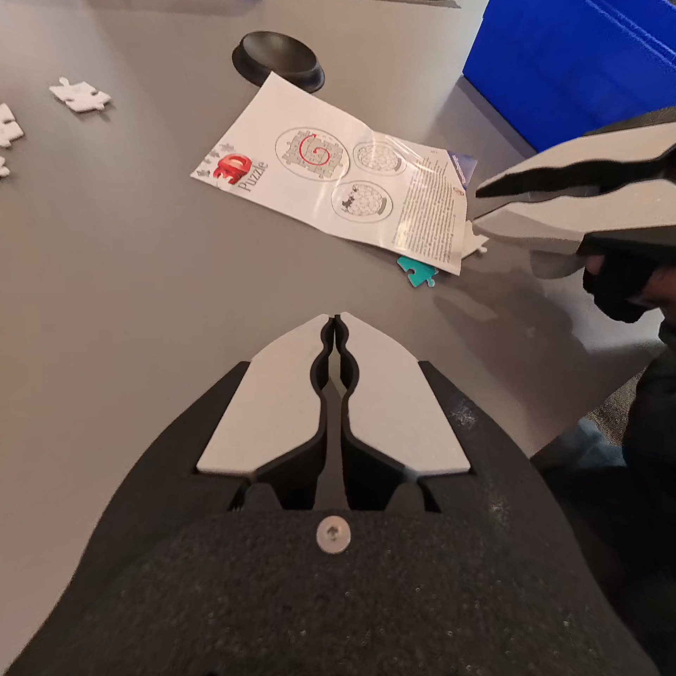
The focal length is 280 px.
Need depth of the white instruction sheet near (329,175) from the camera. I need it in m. Approx. 0.238 meters
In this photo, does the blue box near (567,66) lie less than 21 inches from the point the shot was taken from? Yep
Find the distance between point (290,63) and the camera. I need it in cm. Approx. 27.5 centimeters
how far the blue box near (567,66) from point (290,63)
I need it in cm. Approx. 27.1 centimeters
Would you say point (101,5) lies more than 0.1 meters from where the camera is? Yep
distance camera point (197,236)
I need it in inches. Approx. 7.4 inches
